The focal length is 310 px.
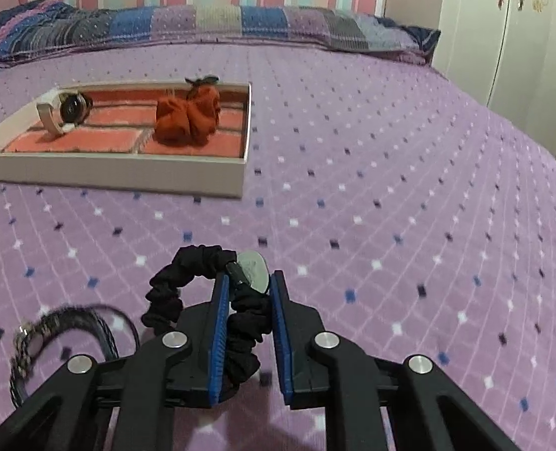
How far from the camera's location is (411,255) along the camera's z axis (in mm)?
219

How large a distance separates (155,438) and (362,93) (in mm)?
628

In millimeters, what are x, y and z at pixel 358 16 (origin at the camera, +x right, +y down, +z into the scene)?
(413, -975, 1186)

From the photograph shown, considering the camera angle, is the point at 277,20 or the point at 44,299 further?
the point at 277,20

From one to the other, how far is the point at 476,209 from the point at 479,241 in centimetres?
6.2

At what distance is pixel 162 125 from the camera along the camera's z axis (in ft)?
1.005

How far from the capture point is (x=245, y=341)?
0.103 m

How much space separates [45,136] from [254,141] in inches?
11.00

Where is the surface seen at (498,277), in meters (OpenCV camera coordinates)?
(0.183, 0.045, 0.205)

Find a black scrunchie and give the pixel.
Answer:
[191, 283]

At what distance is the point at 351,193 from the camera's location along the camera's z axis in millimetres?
280

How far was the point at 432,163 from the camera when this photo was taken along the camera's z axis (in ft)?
1.157

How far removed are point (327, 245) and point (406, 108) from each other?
0.440 m

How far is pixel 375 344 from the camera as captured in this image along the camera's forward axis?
0.160 metres

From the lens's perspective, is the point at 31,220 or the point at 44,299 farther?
the point at 31,220

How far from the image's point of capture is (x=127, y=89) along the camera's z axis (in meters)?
0.402

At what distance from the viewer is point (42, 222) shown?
0.643 feet

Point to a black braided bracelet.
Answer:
[66, 338]

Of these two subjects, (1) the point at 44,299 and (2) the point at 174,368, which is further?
(1) the point at 44,299

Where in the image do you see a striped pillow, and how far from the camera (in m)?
(196,29), 0.887 m
